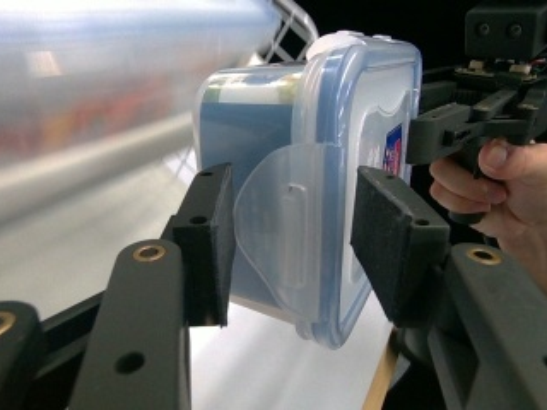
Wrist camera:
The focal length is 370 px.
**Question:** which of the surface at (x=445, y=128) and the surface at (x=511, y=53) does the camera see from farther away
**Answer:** the surface at (x=511, y=53)

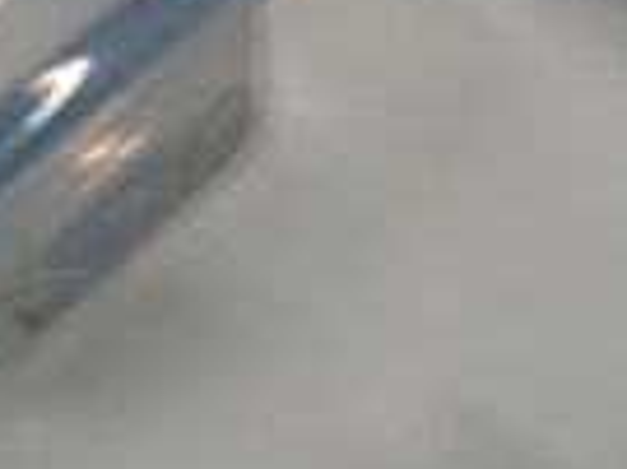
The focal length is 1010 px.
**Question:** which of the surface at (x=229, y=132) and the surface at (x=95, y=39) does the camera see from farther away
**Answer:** the surface at (x=229, y=132)

